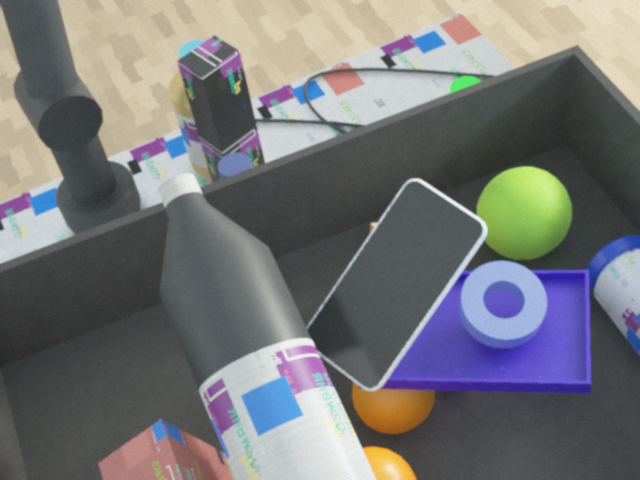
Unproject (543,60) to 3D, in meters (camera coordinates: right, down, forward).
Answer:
(0.203, -0.163, 0.926)

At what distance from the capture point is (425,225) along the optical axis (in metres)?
0.774

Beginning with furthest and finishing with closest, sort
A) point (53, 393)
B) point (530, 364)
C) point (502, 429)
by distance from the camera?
point (53, 393)
point (502, 429)
point (530, 364)

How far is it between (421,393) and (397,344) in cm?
5.5

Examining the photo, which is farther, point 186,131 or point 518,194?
point 186,131

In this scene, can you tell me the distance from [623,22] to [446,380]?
1.738 metres

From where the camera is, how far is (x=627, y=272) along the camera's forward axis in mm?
835

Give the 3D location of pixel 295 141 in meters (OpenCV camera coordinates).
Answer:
(-0.026, -0.103, 1.067)

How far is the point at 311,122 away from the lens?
1078mm

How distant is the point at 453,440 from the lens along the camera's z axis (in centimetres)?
82.6

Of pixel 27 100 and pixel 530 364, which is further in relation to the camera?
pixel 27 100

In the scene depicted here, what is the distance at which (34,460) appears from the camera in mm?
860

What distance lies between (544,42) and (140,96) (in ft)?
3.011

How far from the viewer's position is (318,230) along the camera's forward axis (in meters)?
0.962

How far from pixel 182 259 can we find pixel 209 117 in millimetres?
210

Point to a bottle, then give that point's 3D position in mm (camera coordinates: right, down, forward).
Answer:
(250, 349), at (-47, 74, 691)

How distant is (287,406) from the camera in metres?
0.679

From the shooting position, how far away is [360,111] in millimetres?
1084
